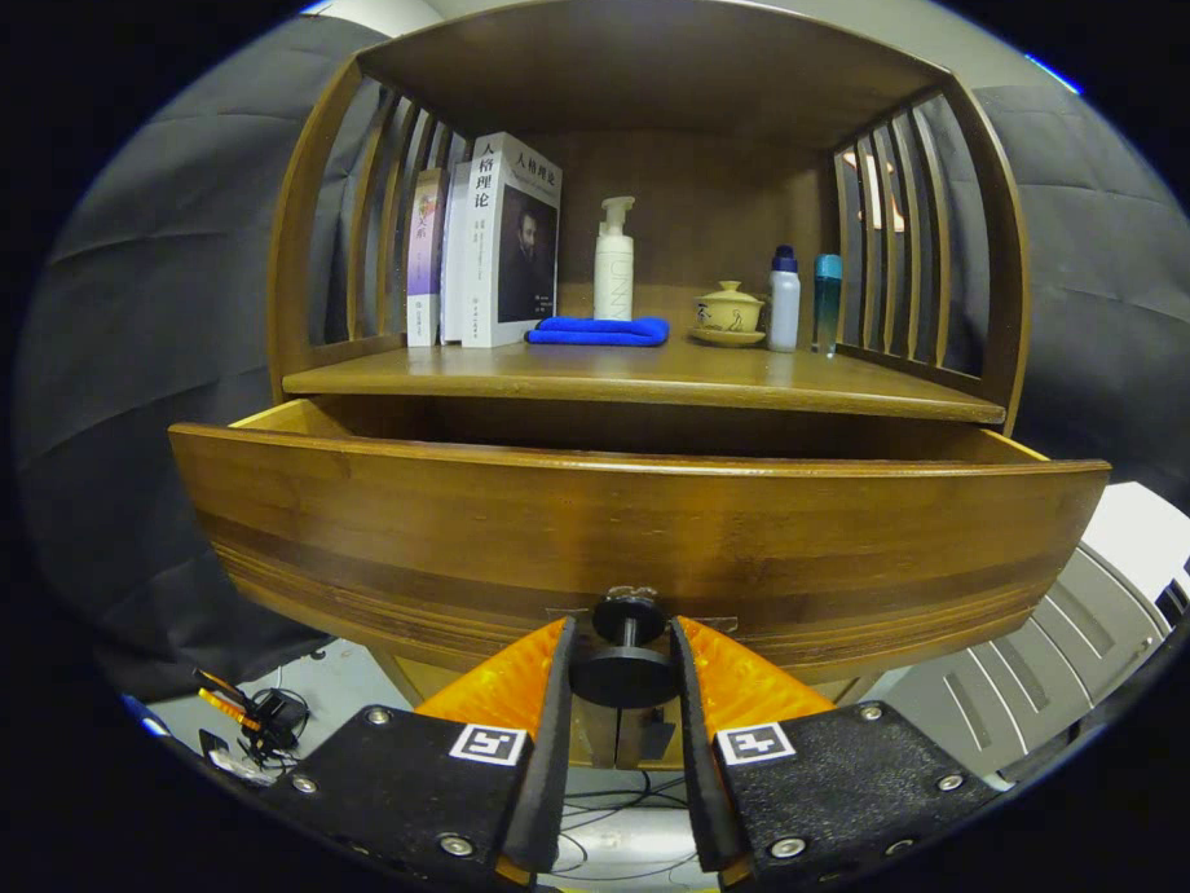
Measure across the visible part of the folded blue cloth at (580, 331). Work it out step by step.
Real size: about 14.4 cm
Endpoints: (529, 331), (669, 331)
Apparent size = 669 - 529 = 140 px
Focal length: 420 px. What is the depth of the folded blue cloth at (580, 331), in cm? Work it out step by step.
Distance = focal length * real size / apparent size = 420 * 14.4 / 140 = 43.2 cm
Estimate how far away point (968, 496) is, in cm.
11.3
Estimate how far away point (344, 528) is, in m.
0.13
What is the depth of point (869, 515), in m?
0.12
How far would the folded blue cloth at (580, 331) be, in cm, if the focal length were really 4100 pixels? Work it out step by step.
Distance = focal length * real size / apparent size = 4100 * 14.4 / 140 = 421.7 cm
